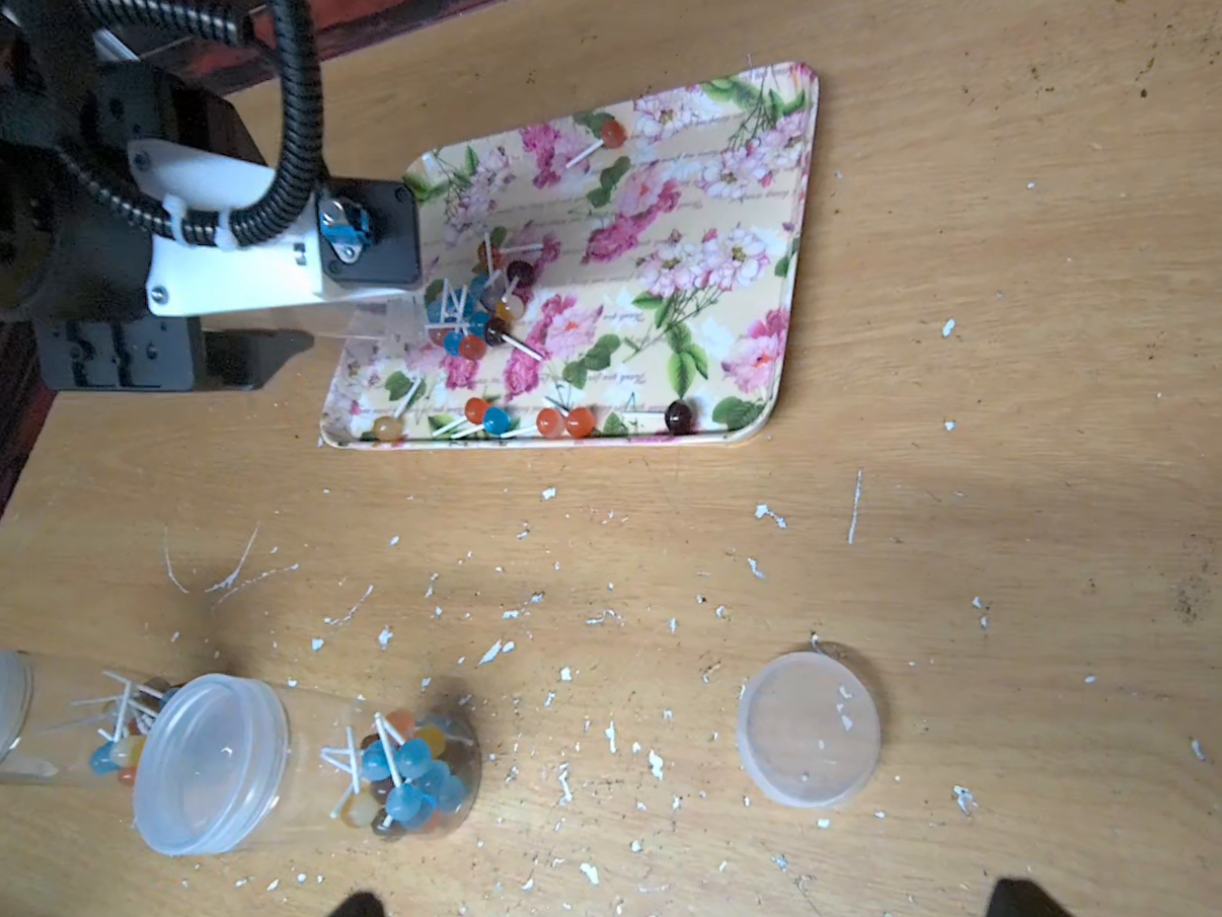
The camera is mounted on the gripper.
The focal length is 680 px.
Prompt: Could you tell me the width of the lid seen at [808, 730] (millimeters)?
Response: roughly 56 mm

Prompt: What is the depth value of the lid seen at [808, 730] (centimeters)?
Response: Somewhere near 26.6 cm.

